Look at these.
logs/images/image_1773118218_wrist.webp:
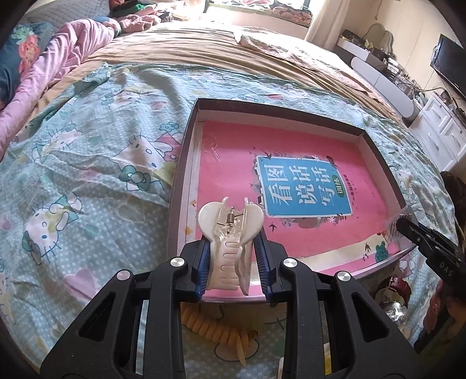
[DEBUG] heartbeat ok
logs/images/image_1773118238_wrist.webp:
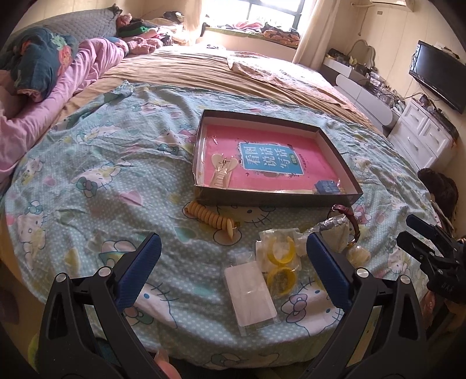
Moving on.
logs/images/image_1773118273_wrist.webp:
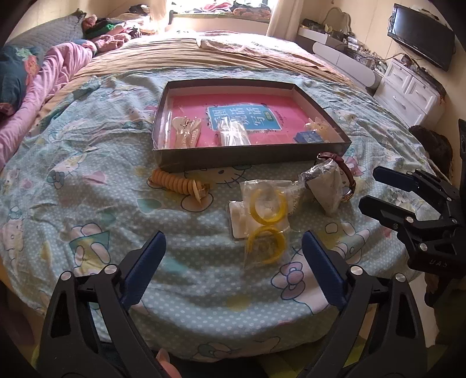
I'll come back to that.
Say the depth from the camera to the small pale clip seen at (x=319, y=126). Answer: Approximately 27.7 cm.
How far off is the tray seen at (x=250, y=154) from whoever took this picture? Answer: Approximately 21.8 cm.
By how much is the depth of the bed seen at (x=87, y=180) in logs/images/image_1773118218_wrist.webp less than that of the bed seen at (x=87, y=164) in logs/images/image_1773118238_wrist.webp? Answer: 9.7 cm.
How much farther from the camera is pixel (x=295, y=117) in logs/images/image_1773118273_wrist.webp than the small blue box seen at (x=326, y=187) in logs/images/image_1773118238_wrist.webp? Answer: 4.6 cm.
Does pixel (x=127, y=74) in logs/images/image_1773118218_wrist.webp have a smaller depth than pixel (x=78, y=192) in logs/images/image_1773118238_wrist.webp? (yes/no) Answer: No.
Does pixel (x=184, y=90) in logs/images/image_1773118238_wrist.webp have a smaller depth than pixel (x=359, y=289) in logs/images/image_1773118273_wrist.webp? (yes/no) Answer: No.
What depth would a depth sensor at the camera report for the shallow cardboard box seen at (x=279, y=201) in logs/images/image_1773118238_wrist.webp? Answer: Approximately 25.3 cm.
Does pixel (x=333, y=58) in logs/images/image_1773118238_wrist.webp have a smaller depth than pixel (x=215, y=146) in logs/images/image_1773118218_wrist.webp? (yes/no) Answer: No.
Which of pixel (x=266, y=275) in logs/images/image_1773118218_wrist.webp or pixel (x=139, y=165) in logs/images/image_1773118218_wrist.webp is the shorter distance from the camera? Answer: Pixel (x=266, y=275) in logs/images/image_1773118218_wrist.webp.
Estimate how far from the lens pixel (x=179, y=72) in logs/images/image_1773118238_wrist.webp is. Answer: Approximately 66.6 cm.
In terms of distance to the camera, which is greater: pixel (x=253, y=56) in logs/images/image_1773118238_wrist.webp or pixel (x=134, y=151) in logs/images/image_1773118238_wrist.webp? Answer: Pixel (x=253, y=56) in logs/images/image_1773118238_wrist.webp.
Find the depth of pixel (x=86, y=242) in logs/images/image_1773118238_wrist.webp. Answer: Approximately 17.1 cm.
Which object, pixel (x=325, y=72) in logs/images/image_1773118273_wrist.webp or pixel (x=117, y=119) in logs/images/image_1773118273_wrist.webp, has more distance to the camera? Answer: Pixel (x=325, y=72) in logs/images/image_1773118273_wrist.webp.
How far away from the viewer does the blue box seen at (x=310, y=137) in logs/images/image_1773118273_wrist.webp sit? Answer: Approximately 25.6 cm.
